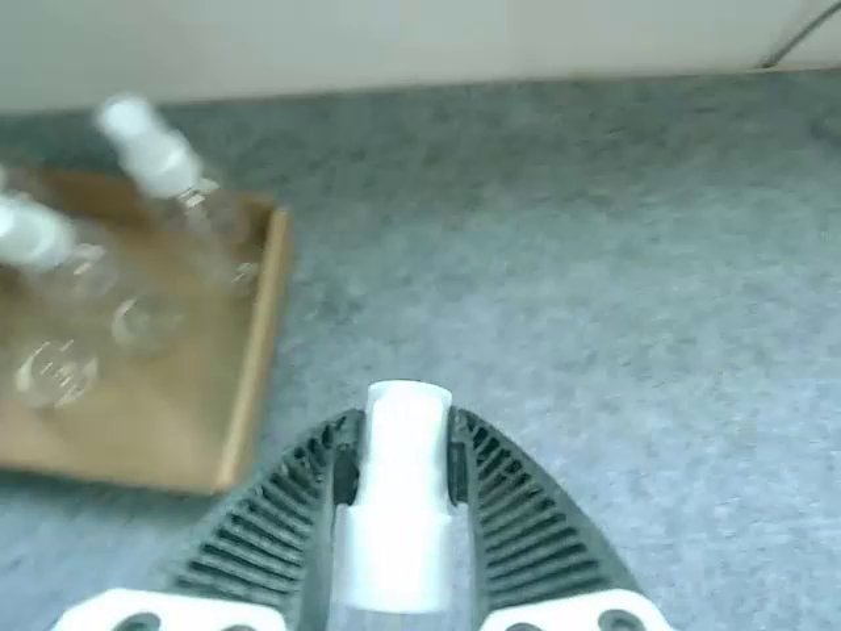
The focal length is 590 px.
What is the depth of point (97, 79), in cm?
35.9
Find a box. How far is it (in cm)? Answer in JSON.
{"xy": [167, 421], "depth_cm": 31.4}
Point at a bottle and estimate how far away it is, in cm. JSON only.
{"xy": [188, 197], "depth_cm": 24.8}
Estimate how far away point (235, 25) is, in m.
0.339
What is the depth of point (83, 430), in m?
0.309
